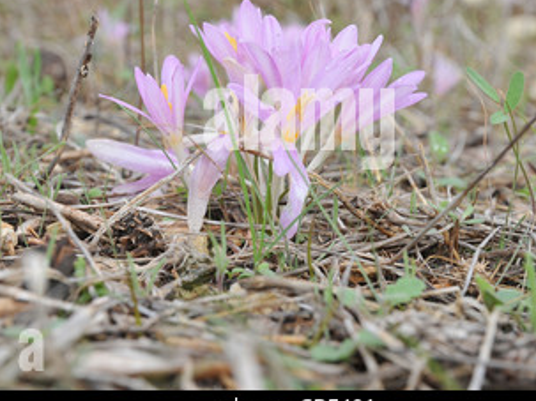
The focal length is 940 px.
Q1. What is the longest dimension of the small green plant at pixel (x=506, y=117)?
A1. 2.4 inches.

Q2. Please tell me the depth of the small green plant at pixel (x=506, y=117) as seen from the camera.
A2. 14.5 inches.

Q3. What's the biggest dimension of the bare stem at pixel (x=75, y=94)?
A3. 2.6 inches.

